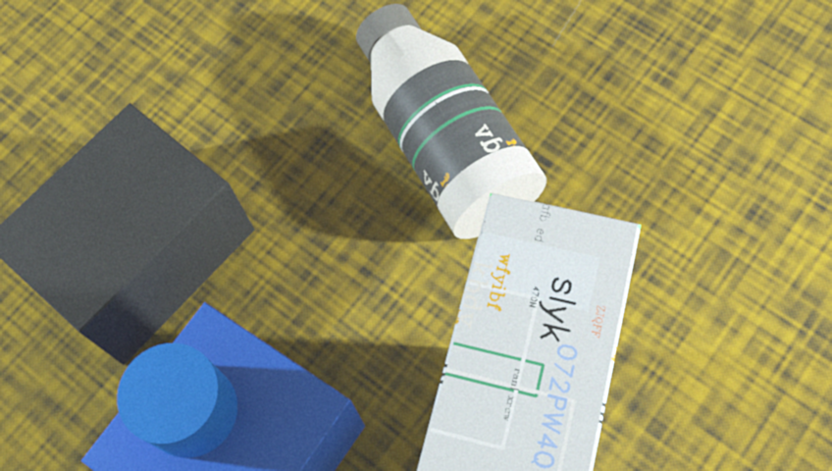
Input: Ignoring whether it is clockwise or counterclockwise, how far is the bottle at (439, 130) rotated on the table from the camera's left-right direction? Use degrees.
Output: 61
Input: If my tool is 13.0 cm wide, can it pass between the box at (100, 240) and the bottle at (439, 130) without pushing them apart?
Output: No
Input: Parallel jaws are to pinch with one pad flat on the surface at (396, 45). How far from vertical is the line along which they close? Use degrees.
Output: 29
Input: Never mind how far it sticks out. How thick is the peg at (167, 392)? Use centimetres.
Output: 3.8
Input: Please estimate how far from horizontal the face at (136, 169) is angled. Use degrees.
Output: 0
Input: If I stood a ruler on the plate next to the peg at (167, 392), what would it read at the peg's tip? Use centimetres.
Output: 3.1
